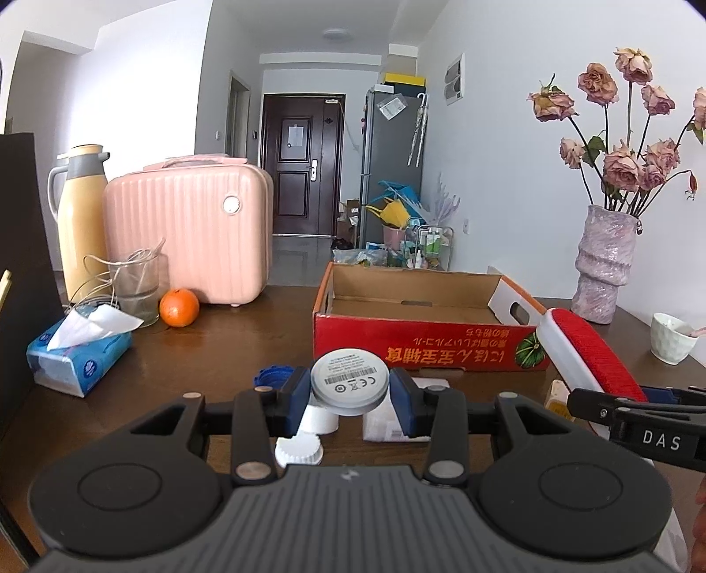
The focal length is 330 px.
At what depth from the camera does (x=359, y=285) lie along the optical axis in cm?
58.2

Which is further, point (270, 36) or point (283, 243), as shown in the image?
point (283, 243)

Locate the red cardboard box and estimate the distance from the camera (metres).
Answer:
[424,348], 0.377 metres

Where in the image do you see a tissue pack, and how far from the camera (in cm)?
(80, 353), 26.9 cm

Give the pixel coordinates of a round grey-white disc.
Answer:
[350,381]

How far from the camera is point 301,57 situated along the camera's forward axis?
11.624 feet

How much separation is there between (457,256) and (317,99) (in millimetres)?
3419

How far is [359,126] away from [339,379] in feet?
15.300

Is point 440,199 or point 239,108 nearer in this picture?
point 440,199

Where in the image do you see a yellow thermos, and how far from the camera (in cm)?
(82, 221), 44.4 cm

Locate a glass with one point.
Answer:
(135, 287)

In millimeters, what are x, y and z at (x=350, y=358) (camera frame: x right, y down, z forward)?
(0, 29, 146)

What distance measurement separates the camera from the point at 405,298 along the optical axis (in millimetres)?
588

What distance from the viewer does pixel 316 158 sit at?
14.304ft

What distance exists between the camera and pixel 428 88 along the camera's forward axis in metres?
2.538

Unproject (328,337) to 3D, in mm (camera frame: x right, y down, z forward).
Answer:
(-27, 50, 374)

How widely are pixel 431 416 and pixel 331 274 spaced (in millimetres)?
446

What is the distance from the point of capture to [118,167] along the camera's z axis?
2.224 meters

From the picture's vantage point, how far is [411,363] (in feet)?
1.266

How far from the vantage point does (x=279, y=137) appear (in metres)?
4.212

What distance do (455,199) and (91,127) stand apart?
3.226 m

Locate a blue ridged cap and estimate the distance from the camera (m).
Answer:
(274, 377), 0.344 m

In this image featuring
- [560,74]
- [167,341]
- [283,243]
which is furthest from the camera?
[283,243]
